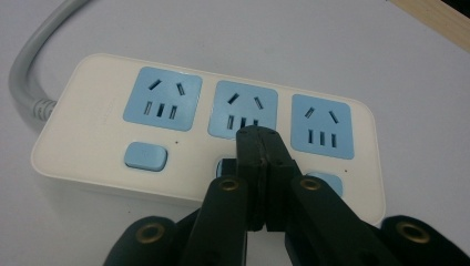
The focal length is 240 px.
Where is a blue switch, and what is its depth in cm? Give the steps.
Pixel: (145, 156)
Endpoints: (125, 153), (165, 159)
Size in pixels = √((165 − 125)² + (159 − 153)²) = 40 px
Physical size ≈ 1.8 cm
Distance from the camera = focal length × physical size ÷ size in pixels = 240 × 1.8 ÷ 40 = 10.8 cm
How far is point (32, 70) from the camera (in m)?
0.155
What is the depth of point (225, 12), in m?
0.198
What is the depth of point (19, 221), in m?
0.119
